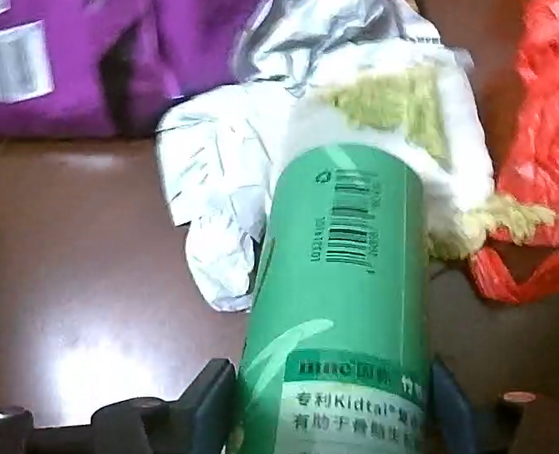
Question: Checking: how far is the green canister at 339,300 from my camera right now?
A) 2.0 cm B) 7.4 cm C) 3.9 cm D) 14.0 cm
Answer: D) 14.0 cm

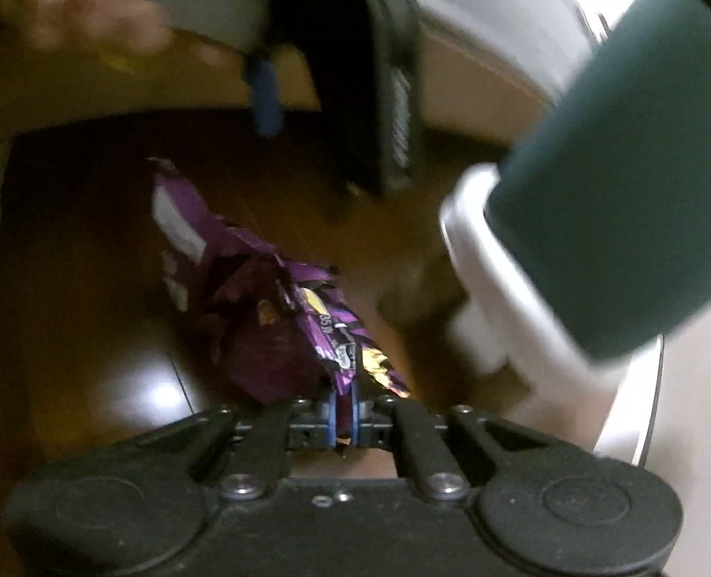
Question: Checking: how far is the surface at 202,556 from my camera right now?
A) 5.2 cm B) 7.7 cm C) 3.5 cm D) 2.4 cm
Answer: C) 3.5 cm

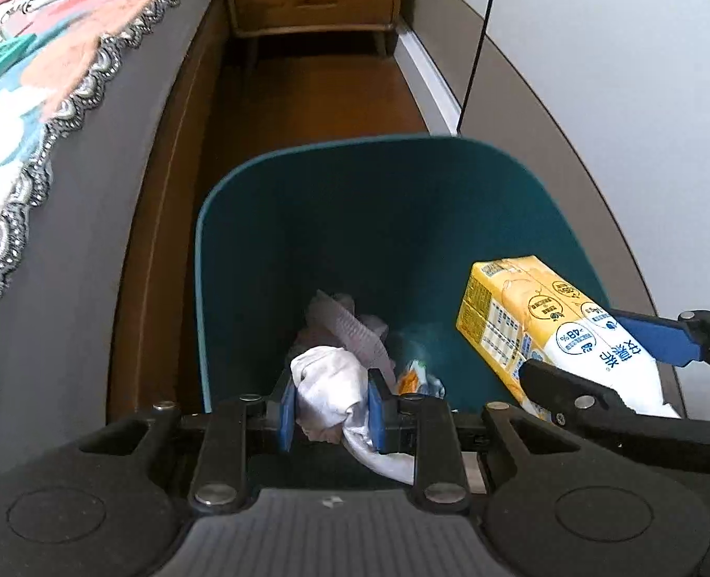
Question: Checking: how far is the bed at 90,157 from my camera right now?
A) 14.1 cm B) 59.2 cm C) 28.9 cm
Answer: C) 28.9 cm

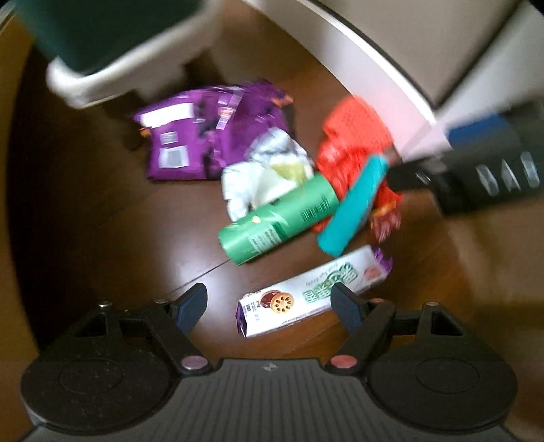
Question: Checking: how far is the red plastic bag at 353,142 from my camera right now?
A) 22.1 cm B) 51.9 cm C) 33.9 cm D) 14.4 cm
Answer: C) 33.9 cm

